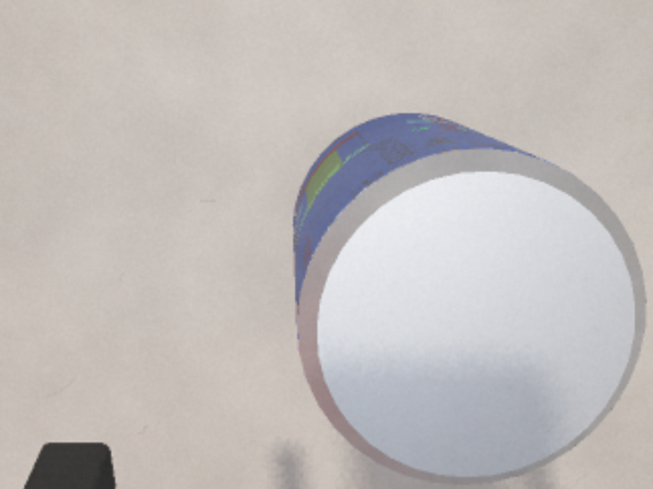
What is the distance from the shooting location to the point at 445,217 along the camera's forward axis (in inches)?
6.69

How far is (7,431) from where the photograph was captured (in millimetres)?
292

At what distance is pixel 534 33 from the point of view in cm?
27.1

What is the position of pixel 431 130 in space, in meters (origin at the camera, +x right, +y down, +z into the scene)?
(0.026, -0.028, 0.212)

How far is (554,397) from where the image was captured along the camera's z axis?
0.590ft

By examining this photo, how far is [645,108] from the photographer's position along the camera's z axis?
0.278 metres

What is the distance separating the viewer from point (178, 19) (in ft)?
0.870

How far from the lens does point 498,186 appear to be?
0.555 ft

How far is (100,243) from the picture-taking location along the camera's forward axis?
279 millimetres

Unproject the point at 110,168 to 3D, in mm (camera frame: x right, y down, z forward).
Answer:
(-69, -24, 274)
